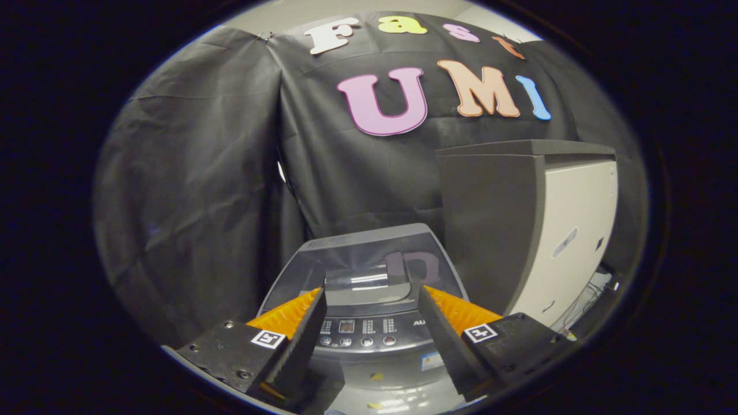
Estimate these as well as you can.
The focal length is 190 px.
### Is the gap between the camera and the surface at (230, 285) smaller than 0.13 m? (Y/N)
N

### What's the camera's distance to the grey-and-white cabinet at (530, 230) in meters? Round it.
~0.13 m

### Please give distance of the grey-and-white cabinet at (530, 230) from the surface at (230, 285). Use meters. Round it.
~0.52 m

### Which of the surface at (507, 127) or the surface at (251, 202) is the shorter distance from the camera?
The surface at (251, 202)

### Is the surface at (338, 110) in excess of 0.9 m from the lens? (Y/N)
N

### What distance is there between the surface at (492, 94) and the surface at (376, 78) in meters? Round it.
~0.43 m

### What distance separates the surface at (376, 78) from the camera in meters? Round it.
~0.48 m

